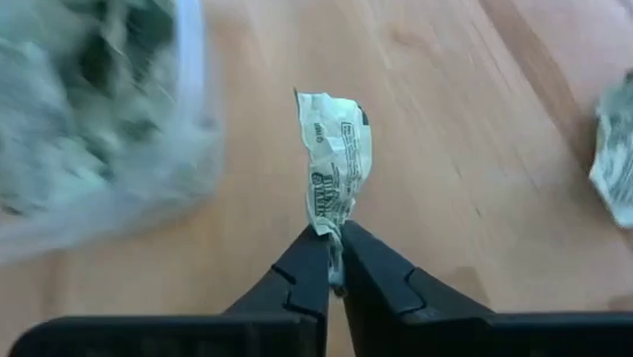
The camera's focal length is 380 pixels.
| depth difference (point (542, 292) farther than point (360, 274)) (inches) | 1 |
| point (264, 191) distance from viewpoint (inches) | 5 |
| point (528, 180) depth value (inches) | 5 |
